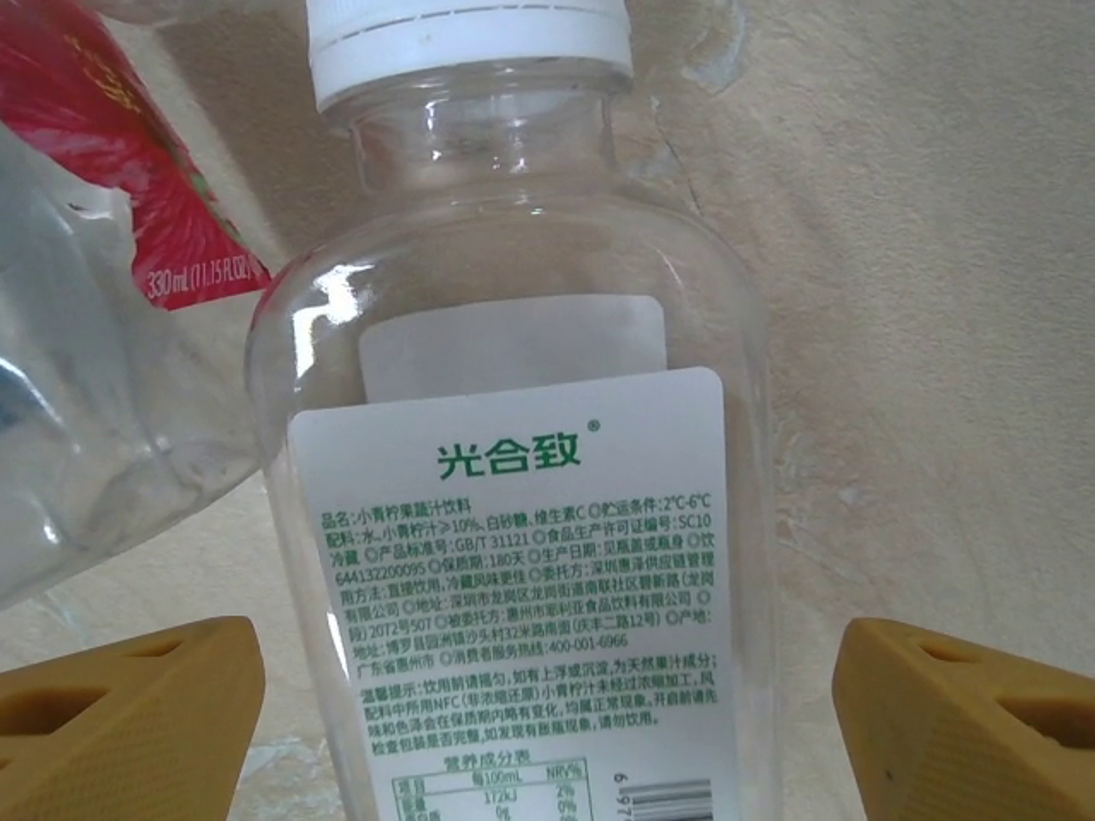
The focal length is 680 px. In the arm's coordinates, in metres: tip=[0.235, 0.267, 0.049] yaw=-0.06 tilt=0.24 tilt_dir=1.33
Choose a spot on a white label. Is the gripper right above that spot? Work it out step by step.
White label: pixel (514, 513)
Where the gripper would land: (548, 649)
Gap right in the image ≈ -0.004 m
Gap up in the image ≈ 0.023 m
Image right, in the arm's axes = (cos(yaw), sin(yaw)) = (cos(-0.06), sin(-0.06)) = (0.998, -0.060)
Image up, in the arm's axes = (-sin(yaw), cos(yaw)) = (0.060, 0.998)
Move = gap right × image right + gap up × image up = -0.004 × (0.998, -0.060) + 0.023 × (0.060, 0.998) = (-0.003, 0.023) m
Goal = tip + move = (0.235, 0.267) + (-0.003, 0.023) = (0.232, 0.290) m
Length of the move = √((-0.003)² + 0.023²) = 0.023 m
Lined up (within 0.02 m)? 0.023 ≥ 0.02, so no
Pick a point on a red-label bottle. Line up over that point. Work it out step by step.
Red-label bottle: pixel (137, 189)
Where the gripper would land: (548, 649)
Gap right in the image ≈ -0.048 m
Gap up in the image ≈ 0.062 m
Image right, in the arm's axes = (cos(yaw), sin(yaw)) = (cos(-0.06), sin(-0.06)) = (0.998, -0.060)
Image up, in the arm's axes = (-sin(yaw), cos(yaw)) = (0.060, 0.998)
Move = gap right × image right + gap up × image up = -0.048 × (0.998, -0.060) + 0.062 × (0.060, 0.998) = (-0.044, 0.065) m
Goal = tip + move = (0.235, 0.267) + (-0.044, 0.065) = (0.191, 0.332) m
Length of the move = √((-0.044)² + 0.065²) = 0.078 m
Lined up before moving (within 0.02 m)? 0.078 ≥ 0.02, so no
